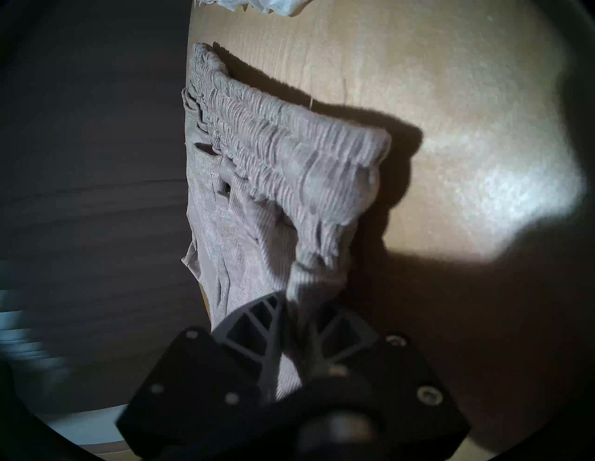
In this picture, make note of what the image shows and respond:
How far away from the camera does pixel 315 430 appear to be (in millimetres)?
42

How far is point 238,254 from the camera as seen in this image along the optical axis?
0.645ft

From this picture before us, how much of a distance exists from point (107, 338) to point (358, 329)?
221.2 cm

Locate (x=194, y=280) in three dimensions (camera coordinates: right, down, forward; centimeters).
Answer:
(-70.4, 35.8, 156.5)

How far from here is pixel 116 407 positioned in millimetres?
970

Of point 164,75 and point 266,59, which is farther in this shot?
point 164,75

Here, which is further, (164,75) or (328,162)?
(164,75)

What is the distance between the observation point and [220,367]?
0.199ft

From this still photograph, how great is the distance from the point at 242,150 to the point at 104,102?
986 millimetres

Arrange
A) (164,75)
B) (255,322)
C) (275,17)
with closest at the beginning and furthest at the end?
(255,322)
(275,17)
(164,75)

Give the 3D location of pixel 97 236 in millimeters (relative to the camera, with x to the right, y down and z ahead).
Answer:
(-999, 35, 1017)

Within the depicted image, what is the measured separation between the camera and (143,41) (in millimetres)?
633

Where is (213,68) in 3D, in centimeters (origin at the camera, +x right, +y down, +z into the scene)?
(-6.4, -12.7, 16.2)

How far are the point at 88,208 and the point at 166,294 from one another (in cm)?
82.8

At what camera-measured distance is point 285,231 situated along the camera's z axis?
0.391 ft

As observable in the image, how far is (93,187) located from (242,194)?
1.142m

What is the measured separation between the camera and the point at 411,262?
0.075m

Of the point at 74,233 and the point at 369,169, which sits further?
the point at 74,233

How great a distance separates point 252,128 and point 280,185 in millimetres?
35

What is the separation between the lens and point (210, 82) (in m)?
0.163

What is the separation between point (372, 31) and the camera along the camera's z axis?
2.72 inches

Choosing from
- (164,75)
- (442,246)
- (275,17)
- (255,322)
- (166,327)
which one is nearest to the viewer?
(442,246)

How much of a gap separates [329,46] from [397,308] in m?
0.112
